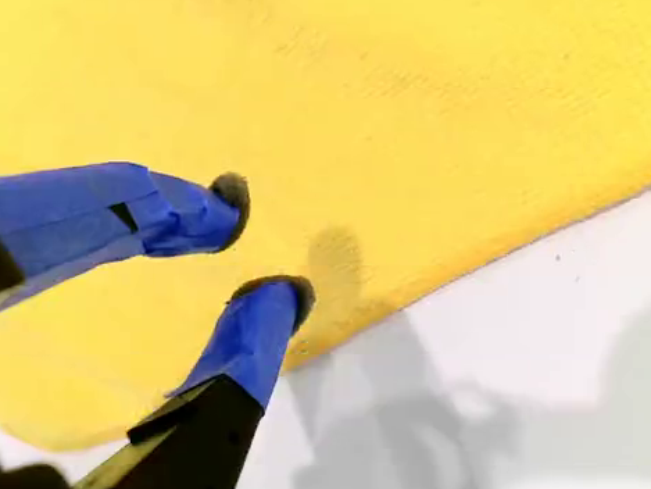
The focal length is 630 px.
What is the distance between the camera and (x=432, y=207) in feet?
0.53

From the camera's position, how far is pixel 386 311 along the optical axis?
0.17 meters

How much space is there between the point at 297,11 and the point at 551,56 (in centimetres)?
7.2

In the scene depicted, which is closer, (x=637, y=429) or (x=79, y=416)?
(x=637, y=429)

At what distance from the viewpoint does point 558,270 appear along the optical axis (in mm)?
144

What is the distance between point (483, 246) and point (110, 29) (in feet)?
0.51

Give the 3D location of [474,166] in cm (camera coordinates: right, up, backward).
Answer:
(3.7, 1.9, -15.4)

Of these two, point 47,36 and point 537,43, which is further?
point 47,36

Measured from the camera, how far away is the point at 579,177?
141 mm

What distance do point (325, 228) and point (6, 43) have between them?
17.3 cm

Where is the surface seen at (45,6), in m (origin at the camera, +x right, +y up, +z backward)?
(-0.108, 0.091, -0.240)

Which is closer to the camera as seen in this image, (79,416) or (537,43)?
(537,43)

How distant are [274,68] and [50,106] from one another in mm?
114

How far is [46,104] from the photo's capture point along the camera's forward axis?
249mm

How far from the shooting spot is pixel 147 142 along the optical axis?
0.22m

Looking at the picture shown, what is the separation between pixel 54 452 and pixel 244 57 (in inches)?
7.72

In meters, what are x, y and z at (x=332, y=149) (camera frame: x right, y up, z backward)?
(0.002, 0.027, -0.175)

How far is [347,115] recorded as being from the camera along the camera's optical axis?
17.1 cm

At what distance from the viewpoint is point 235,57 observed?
0.19m

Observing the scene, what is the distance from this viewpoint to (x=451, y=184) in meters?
0.16

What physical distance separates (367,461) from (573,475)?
0.06 m
